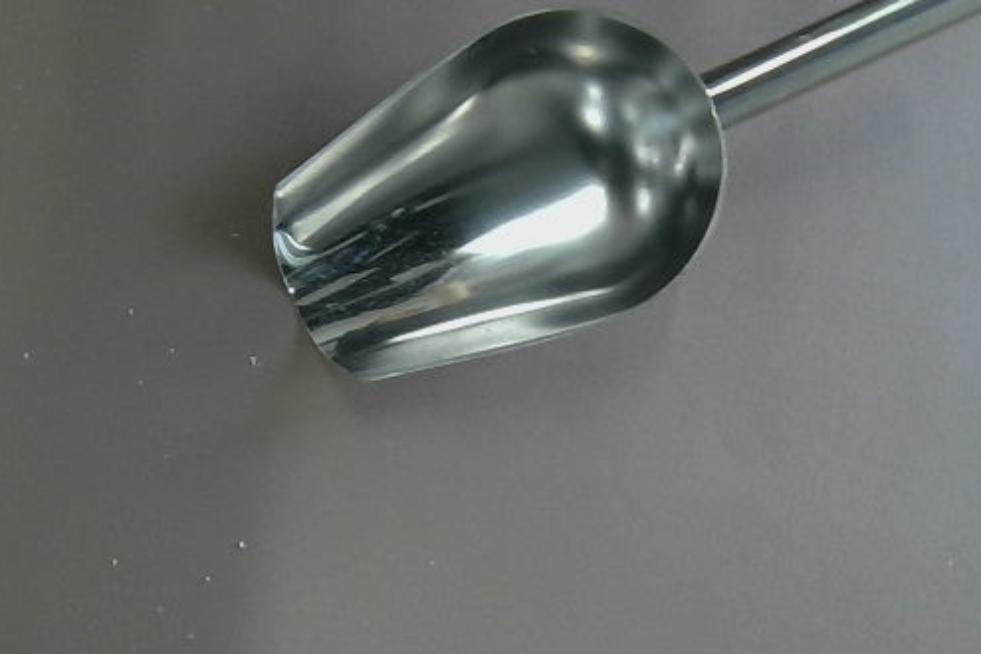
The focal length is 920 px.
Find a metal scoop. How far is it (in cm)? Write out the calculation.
Pixel: (528, 191)
Endpoints: (585, 11), (700, 242)
Size in the image = √((700 - 585)² + (242 - 11)²) = 258 px
Actual size ≈ 8.0 cm
Depth = focal length · actual size / size in the image = 920 · 8.0 / 258 = 28.5 cm
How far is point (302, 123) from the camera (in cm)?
31.7
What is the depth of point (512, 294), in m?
0.303
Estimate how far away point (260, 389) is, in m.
0.316
